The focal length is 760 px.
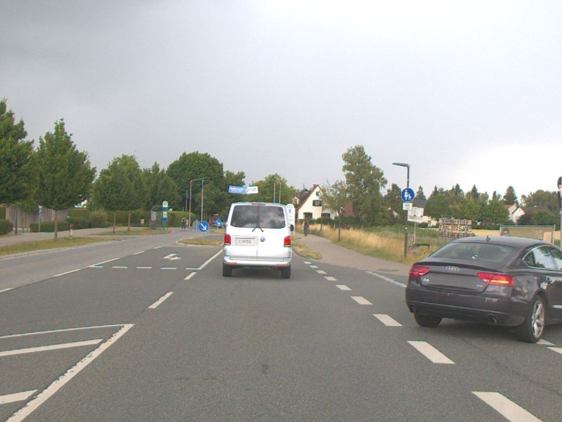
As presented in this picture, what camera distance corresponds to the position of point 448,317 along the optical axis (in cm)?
1035

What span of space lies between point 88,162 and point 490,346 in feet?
139

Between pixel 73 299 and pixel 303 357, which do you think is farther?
pixel 73 299

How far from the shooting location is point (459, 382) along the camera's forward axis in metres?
7.43

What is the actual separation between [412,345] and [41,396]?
15.8ft

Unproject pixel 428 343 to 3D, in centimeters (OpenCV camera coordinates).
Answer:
(190, 162, 980)

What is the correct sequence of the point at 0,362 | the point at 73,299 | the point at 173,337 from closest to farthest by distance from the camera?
the point at 0,362, the point at 173,337, the point at 73,299

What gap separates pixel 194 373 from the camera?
7.54 meters

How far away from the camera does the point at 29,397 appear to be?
251 inches

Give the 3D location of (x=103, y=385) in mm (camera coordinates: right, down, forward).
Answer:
(-1624, 1521, 6944)

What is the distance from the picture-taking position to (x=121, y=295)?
1487 cm

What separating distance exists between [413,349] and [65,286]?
9.57 meters

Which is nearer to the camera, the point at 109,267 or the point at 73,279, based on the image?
the point at 73,279

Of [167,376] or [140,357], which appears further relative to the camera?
[140,357]

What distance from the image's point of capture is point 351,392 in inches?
268

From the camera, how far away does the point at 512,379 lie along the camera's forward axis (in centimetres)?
772

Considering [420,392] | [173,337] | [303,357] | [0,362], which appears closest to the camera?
[420,392]

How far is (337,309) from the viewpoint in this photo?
13367 millimetres

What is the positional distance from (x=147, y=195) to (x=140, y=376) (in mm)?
69763

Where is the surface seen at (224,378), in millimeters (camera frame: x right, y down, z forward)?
(-544, 1536, 7330)

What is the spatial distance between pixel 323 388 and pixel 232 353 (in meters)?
2.00

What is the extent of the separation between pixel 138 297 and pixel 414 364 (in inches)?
293

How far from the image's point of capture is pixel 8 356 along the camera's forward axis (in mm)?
8355
